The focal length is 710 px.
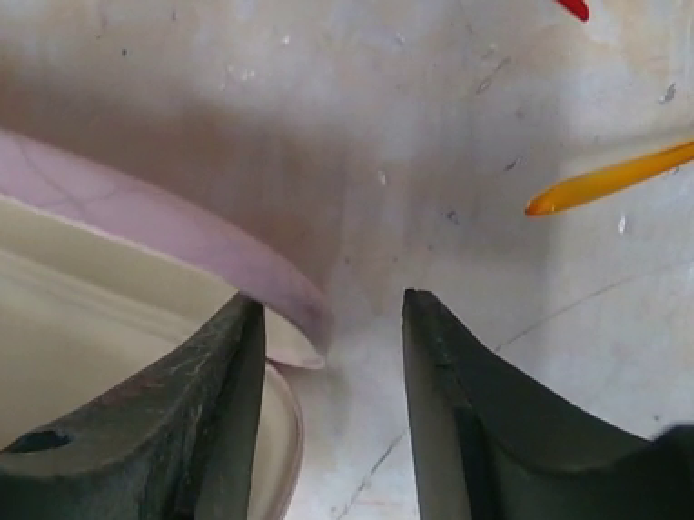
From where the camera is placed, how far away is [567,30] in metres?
0.139

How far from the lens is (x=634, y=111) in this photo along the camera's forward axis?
13.9cm

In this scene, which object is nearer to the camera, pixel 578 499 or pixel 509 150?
pixel 578 499

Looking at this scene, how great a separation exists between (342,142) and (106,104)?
0.064m

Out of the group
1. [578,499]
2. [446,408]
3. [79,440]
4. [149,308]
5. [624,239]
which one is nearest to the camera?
[578,499]

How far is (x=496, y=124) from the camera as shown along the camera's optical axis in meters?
0.149

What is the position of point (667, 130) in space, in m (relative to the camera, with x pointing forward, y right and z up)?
(0.138, 0.064, 0.026)

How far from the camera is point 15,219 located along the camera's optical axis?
0.179m

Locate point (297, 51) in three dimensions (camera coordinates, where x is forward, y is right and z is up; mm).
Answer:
(159, -11, 47)

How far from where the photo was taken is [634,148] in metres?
0.141

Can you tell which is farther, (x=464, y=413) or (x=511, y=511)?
(x=464, y=413)

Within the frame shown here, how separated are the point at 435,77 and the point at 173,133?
0.067 m

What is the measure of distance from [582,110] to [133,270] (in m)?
0.110

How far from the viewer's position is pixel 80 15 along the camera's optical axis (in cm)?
17.4

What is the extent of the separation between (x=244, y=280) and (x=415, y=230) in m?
0.051

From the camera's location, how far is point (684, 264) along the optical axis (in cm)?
14.4

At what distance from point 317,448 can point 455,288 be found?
57 mm

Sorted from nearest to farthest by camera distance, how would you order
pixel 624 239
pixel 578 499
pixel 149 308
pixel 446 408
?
pixel 578 499
pixel 446 408
pixel 624 239
pixel 149 308

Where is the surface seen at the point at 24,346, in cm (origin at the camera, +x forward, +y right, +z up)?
(19.5, -8.7, -2.3)

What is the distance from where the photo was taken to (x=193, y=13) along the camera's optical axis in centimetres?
16.4

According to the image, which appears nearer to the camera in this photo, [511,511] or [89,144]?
[511,511]

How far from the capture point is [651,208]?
143 mm

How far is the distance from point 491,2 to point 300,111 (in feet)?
0.160
